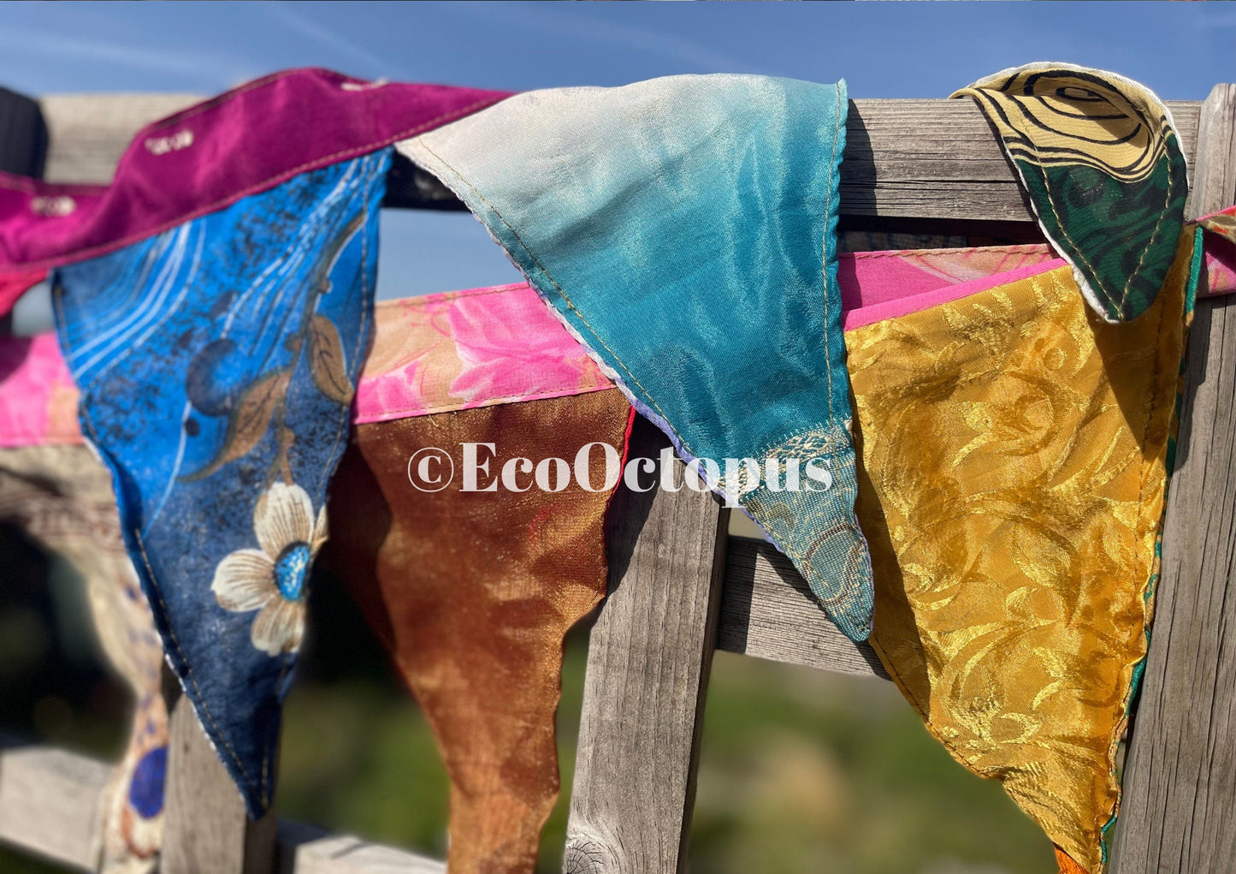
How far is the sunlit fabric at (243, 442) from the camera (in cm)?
54.4
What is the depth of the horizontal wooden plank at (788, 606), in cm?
52.0
